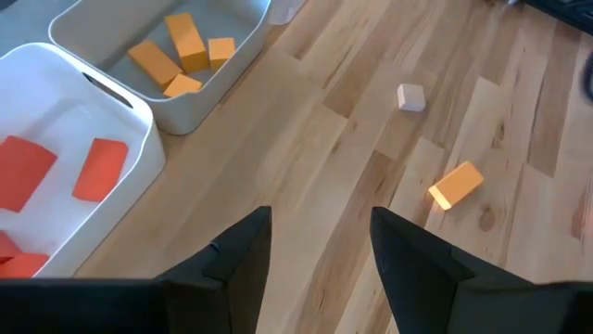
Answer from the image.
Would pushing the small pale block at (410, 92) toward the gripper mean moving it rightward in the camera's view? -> No
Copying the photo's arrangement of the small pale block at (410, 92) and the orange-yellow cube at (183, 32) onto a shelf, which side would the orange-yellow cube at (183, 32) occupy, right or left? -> Left
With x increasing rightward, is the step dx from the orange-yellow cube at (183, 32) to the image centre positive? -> Yes
